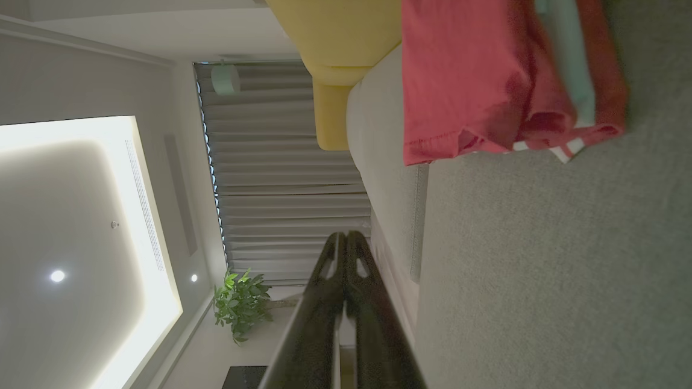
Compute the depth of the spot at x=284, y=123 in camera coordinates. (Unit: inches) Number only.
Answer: 143.7
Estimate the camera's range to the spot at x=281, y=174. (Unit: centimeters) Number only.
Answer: 381.6
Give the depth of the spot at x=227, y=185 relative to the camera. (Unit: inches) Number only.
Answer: 150.4
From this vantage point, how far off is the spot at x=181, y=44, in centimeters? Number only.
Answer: 241.3
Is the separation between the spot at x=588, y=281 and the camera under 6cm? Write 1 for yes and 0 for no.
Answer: 0
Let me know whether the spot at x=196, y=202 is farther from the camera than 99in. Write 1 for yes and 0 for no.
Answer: 1
